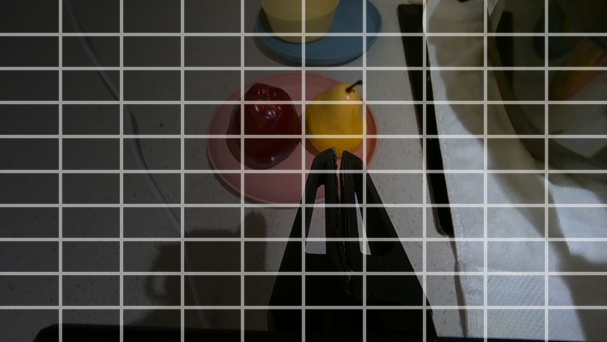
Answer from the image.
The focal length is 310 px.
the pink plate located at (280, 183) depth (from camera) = 348 mm
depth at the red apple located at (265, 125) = 299 mm
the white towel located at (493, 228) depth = 313 mm
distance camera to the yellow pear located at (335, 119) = 313 mm
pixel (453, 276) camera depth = 295 mm
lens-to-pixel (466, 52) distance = 448 mm
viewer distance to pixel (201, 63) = 465 mm
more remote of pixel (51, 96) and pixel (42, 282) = pixel (51, 96)
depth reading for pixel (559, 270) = 290 mm
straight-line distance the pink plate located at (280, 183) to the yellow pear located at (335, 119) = 95 mm
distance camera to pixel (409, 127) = 396 mm
